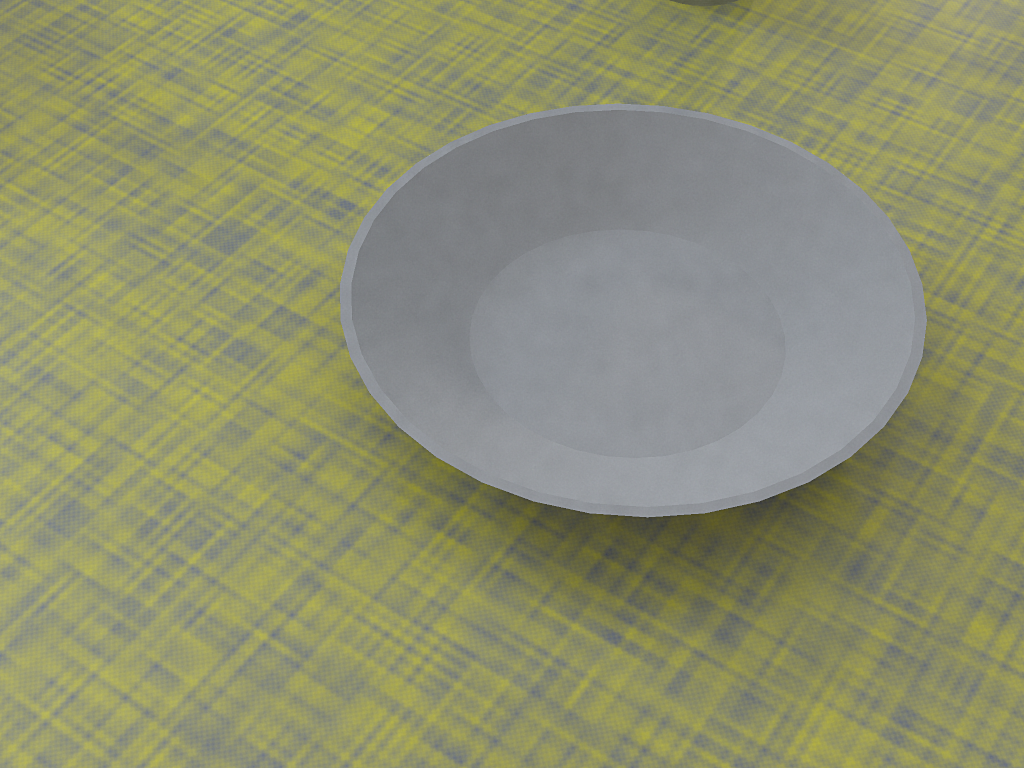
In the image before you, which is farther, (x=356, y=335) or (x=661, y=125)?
(x=661, y=125)

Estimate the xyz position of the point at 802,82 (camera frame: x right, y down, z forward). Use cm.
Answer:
(9.5, -9.9, 50.7)

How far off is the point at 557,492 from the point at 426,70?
0.655 ft

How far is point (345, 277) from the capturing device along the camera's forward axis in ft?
1.351

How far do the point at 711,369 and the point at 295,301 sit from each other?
119 mm

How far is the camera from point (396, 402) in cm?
38.3

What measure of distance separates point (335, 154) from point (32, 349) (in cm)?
11.4

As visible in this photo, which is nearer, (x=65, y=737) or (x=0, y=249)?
(x=65, y=737)

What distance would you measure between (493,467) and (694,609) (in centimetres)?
5.9

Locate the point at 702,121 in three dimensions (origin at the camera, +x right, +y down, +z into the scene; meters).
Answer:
(0.056, -0.078, 0.456)

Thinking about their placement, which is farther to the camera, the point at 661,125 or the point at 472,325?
the point at 661,125

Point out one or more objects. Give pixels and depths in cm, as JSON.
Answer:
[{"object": "plate", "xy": [633, 310], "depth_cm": 43.1}]

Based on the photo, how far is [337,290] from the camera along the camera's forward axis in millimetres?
442

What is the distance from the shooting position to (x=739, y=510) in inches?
15.32

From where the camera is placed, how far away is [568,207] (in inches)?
17.88

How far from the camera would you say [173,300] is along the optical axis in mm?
440

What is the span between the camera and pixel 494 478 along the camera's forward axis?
0.366 meters

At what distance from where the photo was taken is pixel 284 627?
1.201 ft
